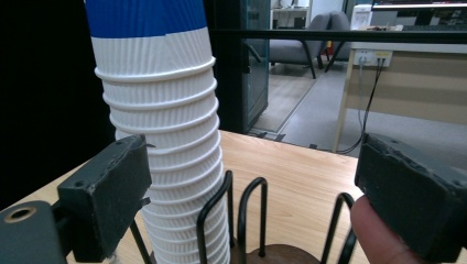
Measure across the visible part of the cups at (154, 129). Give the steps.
Real size ≈ 7.2 cm
Opposite edges: (116, 135), (219, 120)
Size in pixels = √((219 - 116)² + (135 - 120)²) = 104 px
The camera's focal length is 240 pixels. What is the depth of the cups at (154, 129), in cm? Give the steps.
Depth = focal length × real size / size in pixels = 240 × 7.2 / 104 = 16.6 cm
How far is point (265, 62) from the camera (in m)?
1.96
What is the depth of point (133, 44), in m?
0.13
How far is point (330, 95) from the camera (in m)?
2.57
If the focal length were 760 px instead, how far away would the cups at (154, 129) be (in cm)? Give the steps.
Depth = focal length × real size / size in pixels = 760 × 7.2 / 104 = 52.6 cm
